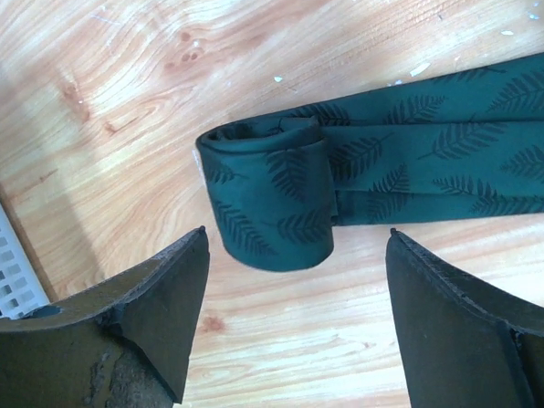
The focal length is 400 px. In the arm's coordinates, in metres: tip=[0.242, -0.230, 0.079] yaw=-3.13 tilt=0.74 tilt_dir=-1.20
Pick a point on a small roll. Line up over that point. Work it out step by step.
Small roll: pixel (272, 198)
Going straight down, the gripper lands at: (312, 224)
Gap right in the picture ~ -0.015 m
Gap up in the picture ~ 0.012 m
Picture right, in the arm's axes = (cos(yaw), sin(yaw)) = (cos(-3.13), sin(-3.13)) = (-1.000, -0.012)
Picture up, in the arm's axes = (-sin(yaw), cos(yaw)) = (0.012, -1.000)
Move = gap right * picture right + gap up * picture up = -0.015 * (-1.000, -0.012) + 0.012 * (0.012, -1.000) = (0.015, -0.012) m
Target = tip + move = (0.242, -0.230) + (0.015, -0.012) = (0.257, -0.242) m
Distance to move = sqrt(0.015**2 + (-0.012)**2) = 0.019 m
Lined up before the move (within 0.02 m)? 0.019 < 0.02, so yes
